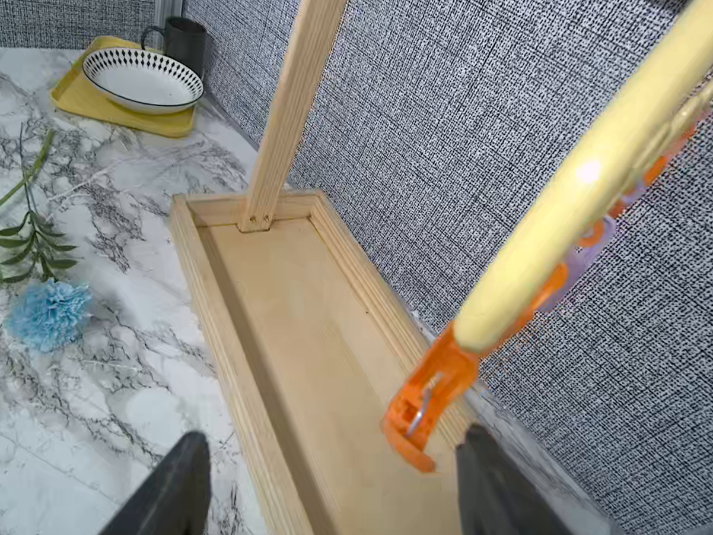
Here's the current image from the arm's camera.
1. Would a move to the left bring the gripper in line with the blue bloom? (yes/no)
Yes.
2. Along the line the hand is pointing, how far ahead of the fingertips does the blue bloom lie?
Approximately 237 mm.
